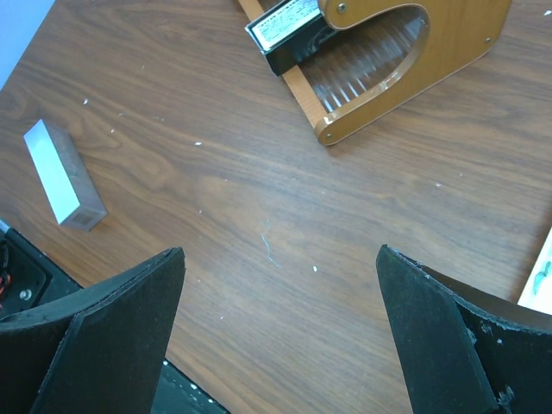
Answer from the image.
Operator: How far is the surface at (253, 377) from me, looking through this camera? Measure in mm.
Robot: Roughly 326mm.
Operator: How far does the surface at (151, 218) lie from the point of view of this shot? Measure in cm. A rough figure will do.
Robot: About 41cm from the camera.
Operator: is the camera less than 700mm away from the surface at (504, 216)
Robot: yes
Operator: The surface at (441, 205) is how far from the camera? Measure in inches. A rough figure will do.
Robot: It's about 12in away.
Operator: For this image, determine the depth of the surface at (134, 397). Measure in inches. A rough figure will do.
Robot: 4in, roughly.
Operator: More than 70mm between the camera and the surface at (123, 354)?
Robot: yes
